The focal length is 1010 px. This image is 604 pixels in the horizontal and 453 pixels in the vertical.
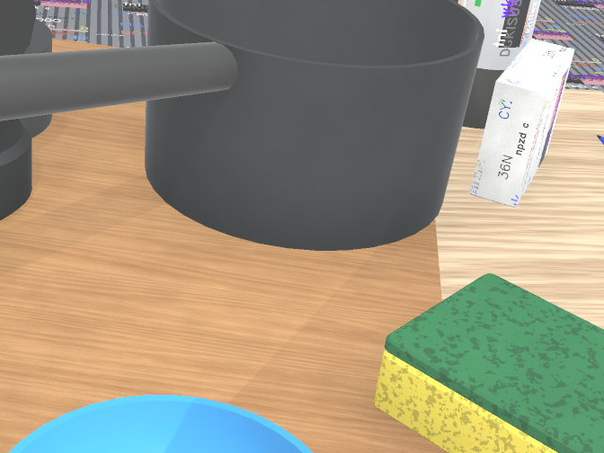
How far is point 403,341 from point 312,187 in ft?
0.39

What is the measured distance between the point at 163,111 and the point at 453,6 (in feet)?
0.56

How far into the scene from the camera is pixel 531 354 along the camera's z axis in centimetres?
37.6

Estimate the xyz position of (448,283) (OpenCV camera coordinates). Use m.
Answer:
(0.070, 0.027, 0.479)

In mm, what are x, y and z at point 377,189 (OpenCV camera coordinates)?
(36, -18, 479)

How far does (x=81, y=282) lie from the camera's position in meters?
0.44

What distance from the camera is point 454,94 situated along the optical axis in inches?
18.99

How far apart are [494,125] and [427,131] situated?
0.08 meters

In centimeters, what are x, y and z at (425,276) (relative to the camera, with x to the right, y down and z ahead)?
(5.9, 2.4, 48.0)

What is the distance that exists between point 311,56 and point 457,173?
0.11m

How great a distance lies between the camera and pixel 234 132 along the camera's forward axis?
1.521 ft

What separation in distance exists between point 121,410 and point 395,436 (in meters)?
0.11

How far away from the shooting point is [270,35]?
60.1 centimetres

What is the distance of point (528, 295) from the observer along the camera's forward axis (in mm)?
412

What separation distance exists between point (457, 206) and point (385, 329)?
0.14 meters

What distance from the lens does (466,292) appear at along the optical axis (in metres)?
0.41

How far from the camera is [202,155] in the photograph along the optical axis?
18.85 inches

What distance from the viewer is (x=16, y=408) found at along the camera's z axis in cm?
36.4
